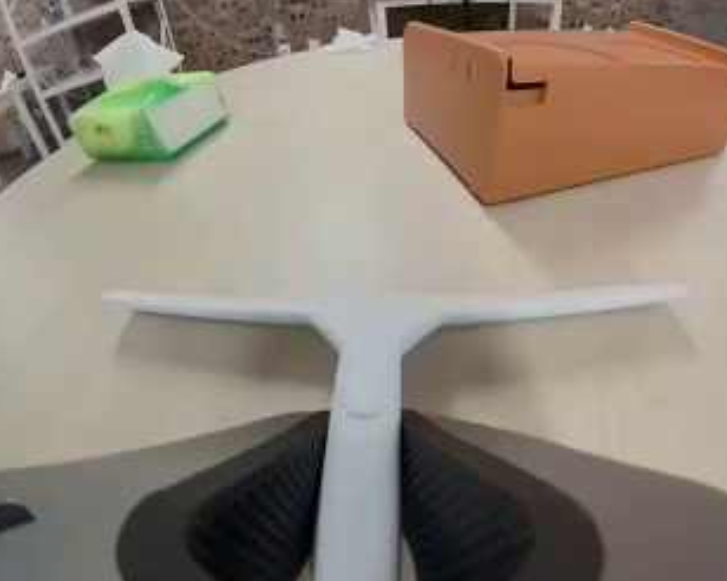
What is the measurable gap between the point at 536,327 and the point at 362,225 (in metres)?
0.114

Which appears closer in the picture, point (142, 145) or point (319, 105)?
point (142, 145)

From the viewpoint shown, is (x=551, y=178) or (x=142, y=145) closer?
(x=551, y=178)

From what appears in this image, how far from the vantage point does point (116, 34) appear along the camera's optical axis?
2010 mm

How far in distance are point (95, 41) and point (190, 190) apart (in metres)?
3.307

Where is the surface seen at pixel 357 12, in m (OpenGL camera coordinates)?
(-0.049, 2.027, -2.108)

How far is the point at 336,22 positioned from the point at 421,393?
286.5 cm

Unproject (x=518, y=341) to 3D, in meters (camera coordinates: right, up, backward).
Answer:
(0.068, -0.024, -0.152)

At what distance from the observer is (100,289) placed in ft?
0.642

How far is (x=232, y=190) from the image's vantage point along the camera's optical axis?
190 millimetres

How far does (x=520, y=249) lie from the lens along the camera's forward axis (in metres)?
0.182

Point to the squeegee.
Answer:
(371,317)

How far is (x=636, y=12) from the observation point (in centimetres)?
198.7

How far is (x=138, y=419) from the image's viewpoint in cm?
14.1

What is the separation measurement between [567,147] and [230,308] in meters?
0.203

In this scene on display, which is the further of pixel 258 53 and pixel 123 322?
pixel 258 53

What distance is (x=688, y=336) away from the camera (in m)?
0.137

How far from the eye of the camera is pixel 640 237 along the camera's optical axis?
173mm
